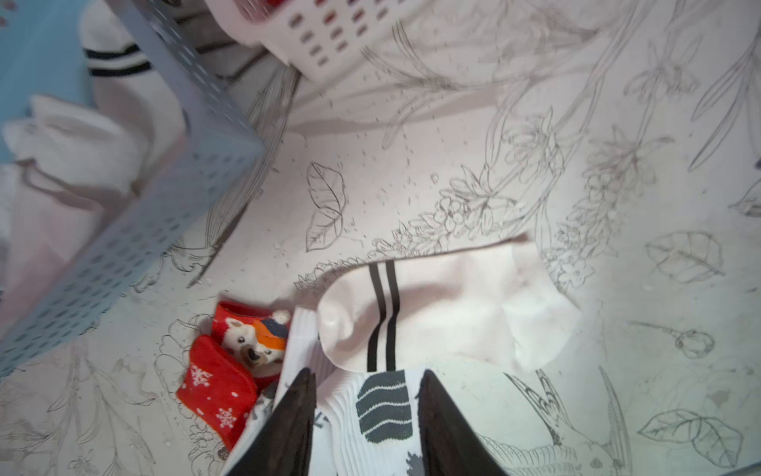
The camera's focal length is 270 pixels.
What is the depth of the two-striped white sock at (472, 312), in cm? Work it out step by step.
True span ≈ 17.9 cm
Opposite edges: (320, 341), (565, 296)
Span in pixels = √((565 − 320)² + (341 − 296)²) = 249 px
Distance = focal length × true span ÷ span in pixels = 270 × 17.9 ÷ 249 = 19.4 cm
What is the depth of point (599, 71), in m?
0.17
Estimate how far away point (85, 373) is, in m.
0.27
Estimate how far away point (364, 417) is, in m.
0.20
